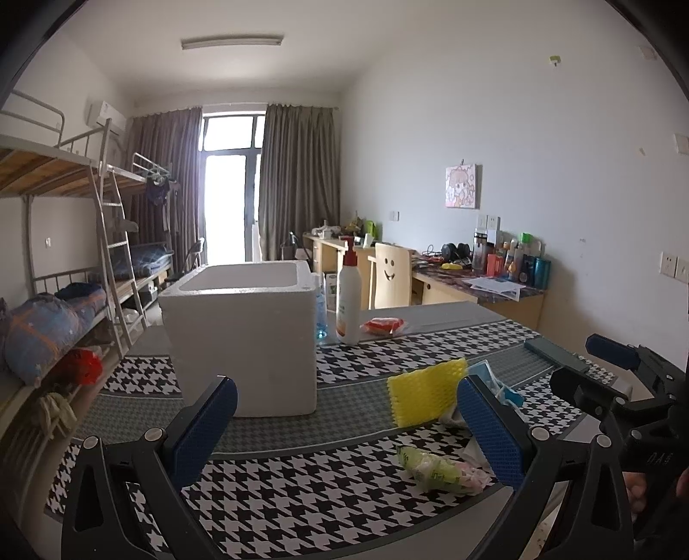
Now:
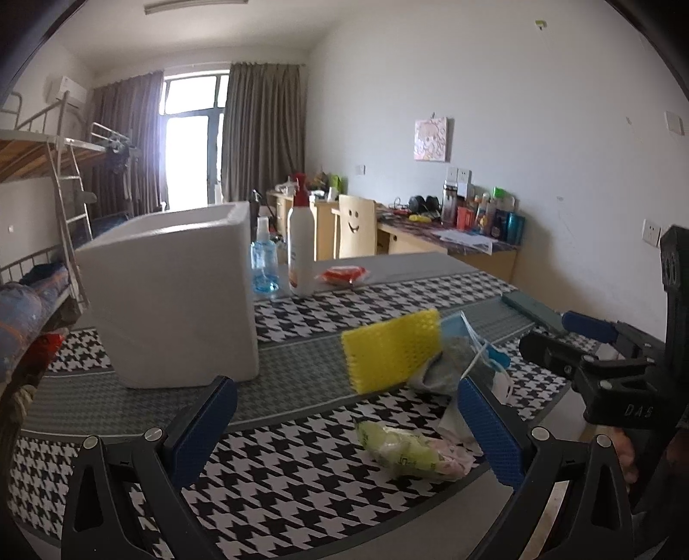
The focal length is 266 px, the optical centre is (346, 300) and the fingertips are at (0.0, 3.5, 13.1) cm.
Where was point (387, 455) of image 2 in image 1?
[423, 471]
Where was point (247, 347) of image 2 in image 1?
[310, 388]
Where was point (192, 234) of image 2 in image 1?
[270, 295]
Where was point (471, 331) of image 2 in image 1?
[493, 377]
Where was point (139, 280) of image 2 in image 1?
[218, 327]
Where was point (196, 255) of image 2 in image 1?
[272, 312]
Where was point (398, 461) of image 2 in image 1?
[431, 475]
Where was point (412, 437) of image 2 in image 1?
[442, 459]
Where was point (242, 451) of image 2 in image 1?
[303, 469]
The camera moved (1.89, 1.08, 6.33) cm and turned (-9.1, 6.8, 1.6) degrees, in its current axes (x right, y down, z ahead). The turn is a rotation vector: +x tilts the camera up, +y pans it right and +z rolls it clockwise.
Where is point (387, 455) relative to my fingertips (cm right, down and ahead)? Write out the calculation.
Same point in image 1: (423, 471)
Lens distortion: too large to triangulate
Estimated depth ≈ 15.5 cm
Right of the camera ≈ 2.8 cm
Down from the camera ≈ 10.5 cm
From the fingertips = (right, down, depth) − fingertips = (2.8, 10.5, 15.5) − (0.0, 3.5, 13.1) = (2.8, 7.0, 2.4) cm
Between the fingers? no
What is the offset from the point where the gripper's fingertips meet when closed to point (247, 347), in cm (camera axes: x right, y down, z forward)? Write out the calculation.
Same point in image 1: (310, 388)
Lens distortion: too large to triangulate
Estimated depth ≈ 23.7 cm
Right of the camera ≈ -9.3 cm
Down from the camera ≈ 4.5 cm
From the fingertips = (right, down, depth) − fingertips = (-9.3, 4.5, 23.7) − (0.0, 3.5, 13.1) = (-9.3, 1.0, 10.6) cm
Between the fingers? no
